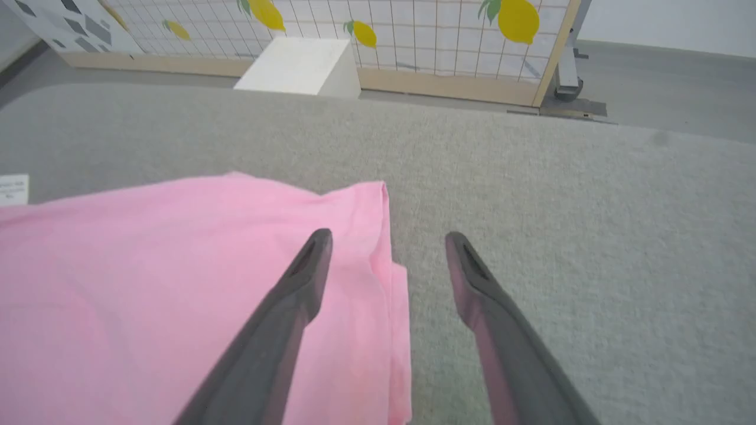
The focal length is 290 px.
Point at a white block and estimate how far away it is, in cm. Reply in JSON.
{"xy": [301, 65], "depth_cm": 67.9}
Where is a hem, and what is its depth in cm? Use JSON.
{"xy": [386, 236], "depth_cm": 17.1}
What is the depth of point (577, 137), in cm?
21.3
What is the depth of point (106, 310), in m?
0.154
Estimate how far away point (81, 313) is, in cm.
15.4
